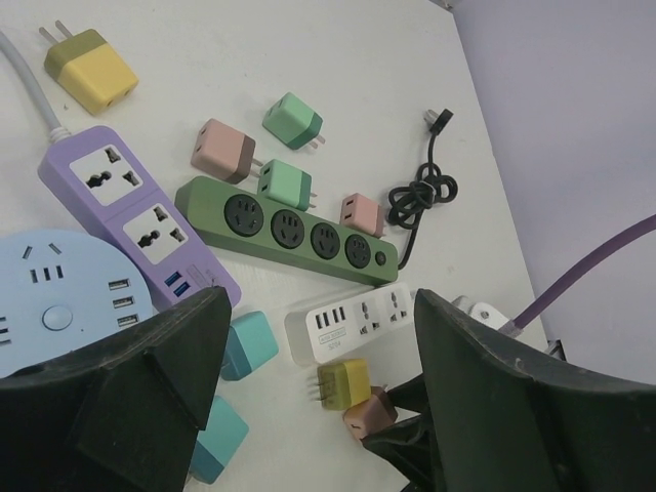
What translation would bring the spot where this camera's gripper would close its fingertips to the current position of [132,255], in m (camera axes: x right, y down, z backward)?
(-0.129, -0.012, -0.117)

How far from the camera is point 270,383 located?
34.8 centimetres

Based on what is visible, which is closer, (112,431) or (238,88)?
(112,431)

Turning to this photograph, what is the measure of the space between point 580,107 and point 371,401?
25.92 inches

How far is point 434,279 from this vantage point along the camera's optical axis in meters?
0.554

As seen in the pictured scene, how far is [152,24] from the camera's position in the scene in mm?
347

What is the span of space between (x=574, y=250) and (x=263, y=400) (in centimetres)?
66.7

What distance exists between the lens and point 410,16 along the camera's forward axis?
0.685m

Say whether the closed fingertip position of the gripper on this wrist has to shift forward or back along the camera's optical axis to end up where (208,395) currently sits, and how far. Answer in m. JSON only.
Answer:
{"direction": "back", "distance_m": 0.024}

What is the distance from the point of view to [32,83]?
0.269 meters

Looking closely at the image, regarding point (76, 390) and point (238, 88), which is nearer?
point (76, 390)

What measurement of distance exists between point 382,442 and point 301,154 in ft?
0.973

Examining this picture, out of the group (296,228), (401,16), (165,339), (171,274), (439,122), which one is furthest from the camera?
(401,16)

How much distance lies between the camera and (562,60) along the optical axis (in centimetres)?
72.6

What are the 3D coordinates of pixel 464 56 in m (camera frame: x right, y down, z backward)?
(0.270, -0.393, -0.811)

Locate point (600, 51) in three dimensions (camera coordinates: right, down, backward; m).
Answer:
(0.463, -0.343, -0.685)

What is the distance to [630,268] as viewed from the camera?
69.7 centimetres

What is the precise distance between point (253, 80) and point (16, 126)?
21.7 cm

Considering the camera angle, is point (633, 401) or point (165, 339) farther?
point (165, 339)

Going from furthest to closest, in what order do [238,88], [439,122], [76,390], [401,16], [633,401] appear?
[401,16]
[439,122]
[238,88]
[76,390]
[633,401]

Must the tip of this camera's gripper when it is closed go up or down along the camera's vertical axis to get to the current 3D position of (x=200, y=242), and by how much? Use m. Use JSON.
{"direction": "up", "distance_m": 0.022}

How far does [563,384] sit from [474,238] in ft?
2.082

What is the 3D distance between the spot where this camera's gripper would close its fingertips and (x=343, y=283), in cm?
28.6

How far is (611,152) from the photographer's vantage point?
0.690 metres

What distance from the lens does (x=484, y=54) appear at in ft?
2.690

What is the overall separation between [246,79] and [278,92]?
39mm

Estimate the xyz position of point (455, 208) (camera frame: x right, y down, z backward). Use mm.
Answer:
(197, -66, -640)
